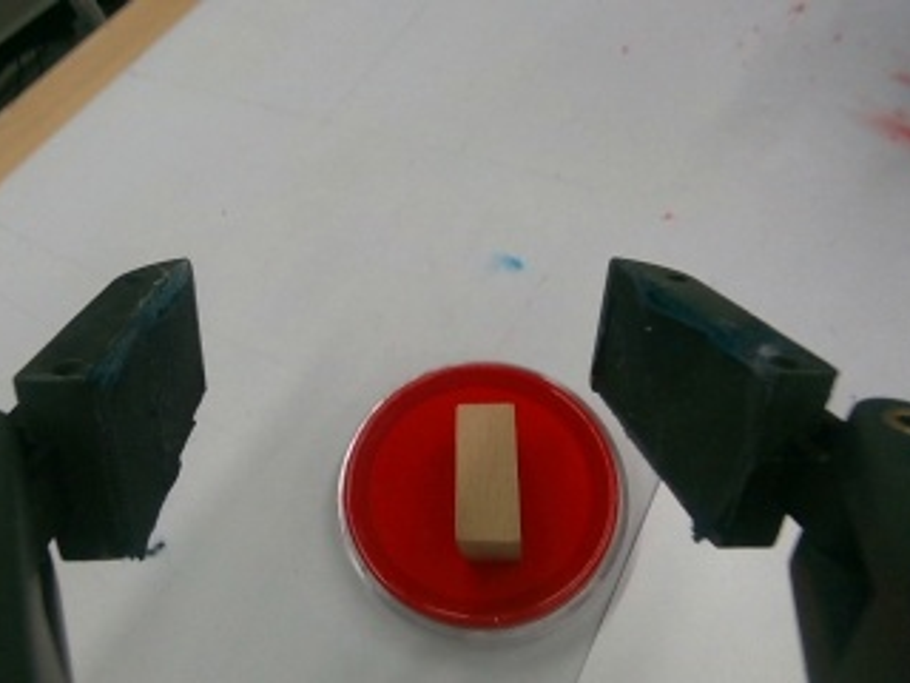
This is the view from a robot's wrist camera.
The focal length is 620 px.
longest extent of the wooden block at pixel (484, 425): 3.7 centimetres
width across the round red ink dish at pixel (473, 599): 7.6 centimetres
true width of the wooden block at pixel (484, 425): 1.5 centimetres
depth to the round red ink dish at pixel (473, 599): 15.7 centimetres
